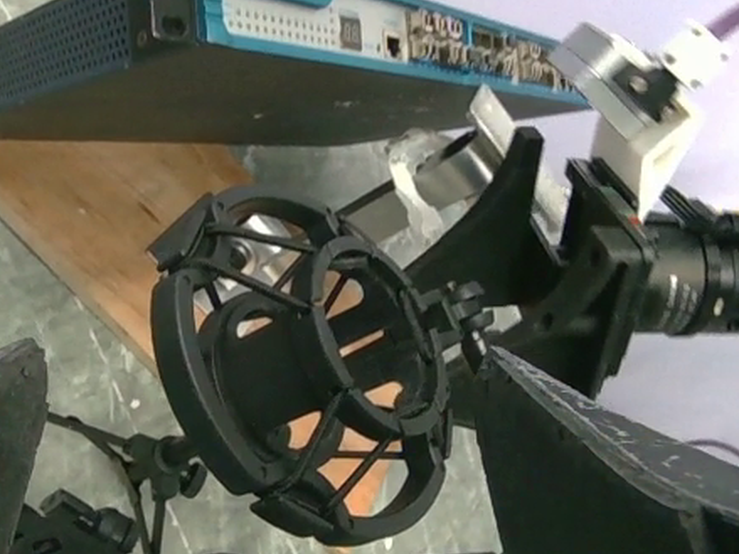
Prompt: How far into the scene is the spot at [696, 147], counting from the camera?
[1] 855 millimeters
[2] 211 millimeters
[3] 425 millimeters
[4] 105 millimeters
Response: [1]

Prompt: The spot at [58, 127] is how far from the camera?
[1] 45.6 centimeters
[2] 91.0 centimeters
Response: [1]

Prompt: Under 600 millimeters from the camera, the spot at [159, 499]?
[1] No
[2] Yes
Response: [2]

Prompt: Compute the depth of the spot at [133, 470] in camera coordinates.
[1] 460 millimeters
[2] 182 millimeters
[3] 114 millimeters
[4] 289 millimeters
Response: [1]

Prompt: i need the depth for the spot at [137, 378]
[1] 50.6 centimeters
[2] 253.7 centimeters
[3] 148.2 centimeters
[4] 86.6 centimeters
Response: [1]

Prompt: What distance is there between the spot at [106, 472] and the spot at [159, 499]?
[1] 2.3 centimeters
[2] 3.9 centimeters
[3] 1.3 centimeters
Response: [2]

